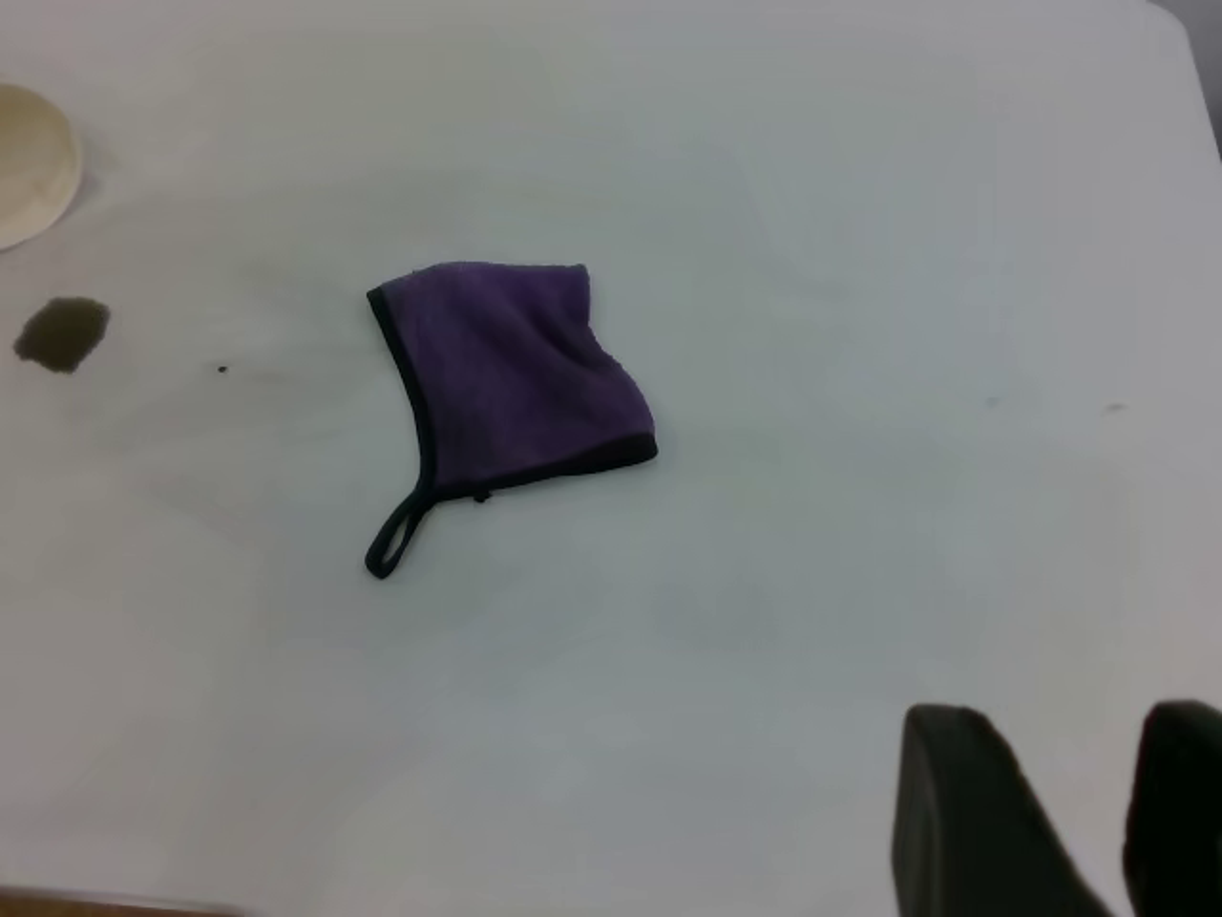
From the image, the width of the stain at <62, 335> is estimated at 41 mm.
The distance between the lens and the rag at <506, 373> is 559 mm.
The stain at <62, 335> lies at roughly 573 mm from the camera.
